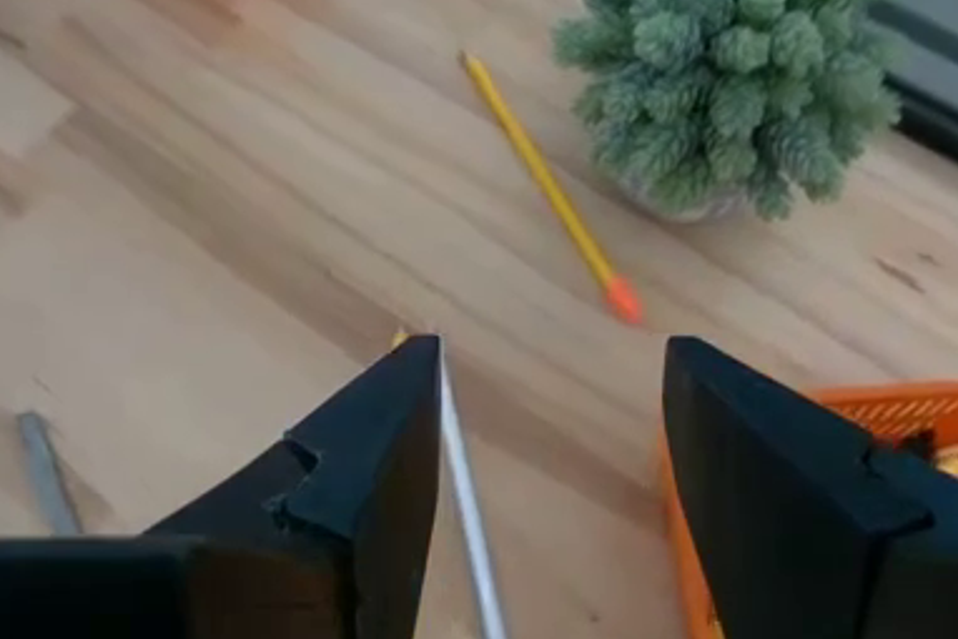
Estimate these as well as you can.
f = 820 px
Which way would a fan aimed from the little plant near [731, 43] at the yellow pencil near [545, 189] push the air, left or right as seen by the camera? left
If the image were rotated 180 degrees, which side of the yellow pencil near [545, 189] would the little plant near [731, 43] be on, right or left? left
